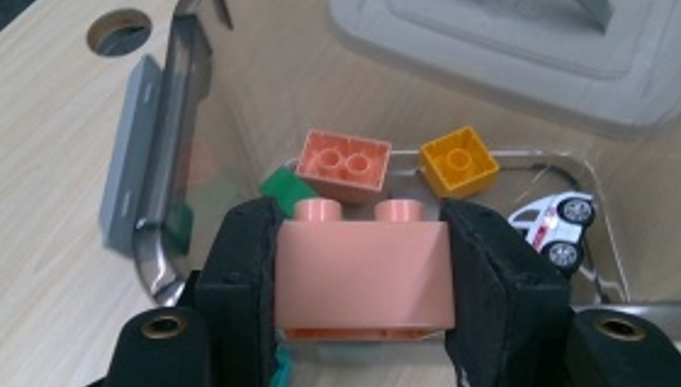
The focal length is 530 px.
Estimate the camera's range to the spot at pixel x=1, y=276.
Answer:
29.5 cm
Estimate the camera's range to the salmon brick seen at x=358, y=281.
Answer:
10.3 cm
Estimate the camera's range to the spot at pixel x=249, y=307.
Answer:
7.5 cm
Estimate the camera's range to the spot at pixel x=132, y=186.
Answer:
19.7 cm
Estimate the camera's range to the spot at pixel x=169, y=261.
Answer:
16.0 cm
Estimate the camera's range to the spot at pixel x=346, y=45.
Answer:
26.4 cm
